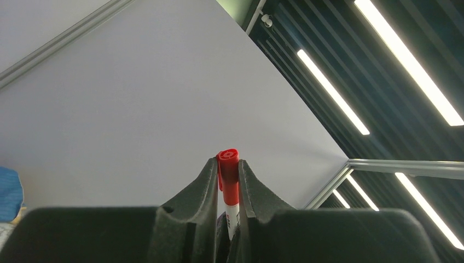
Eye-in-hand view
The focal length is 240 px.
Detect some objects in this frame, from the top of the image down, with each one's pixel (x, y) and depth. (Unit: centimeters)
- white security camera: [265, 18], 250.7 cm
- ceiling light: [384, 30], 161.5 cm
- ceiling light: [311, 66], 255.2 cm
- ceiling light: [401, 177], 264.5 cm

